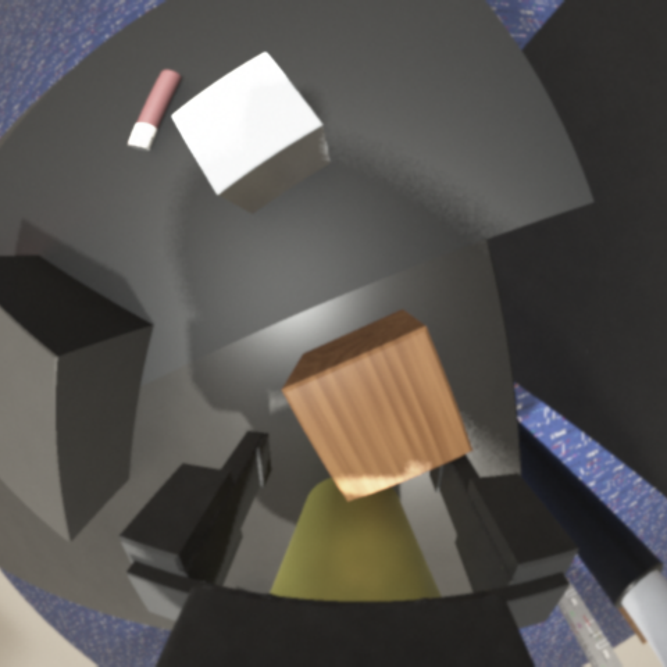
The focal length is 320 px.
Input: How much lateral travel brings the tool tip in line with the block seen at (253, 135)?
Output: Left: 36 mm
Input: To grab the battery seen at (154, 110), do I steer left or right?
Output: Left
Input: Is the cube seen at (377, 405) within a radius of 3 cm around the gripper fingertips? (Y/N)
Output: N
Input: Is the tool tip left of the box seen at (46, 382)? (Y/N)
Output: N
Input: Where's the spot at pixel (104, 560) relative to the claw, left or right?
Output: Left
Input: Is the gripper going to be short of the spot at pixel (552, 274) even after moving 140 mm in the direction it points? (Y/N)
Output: Y
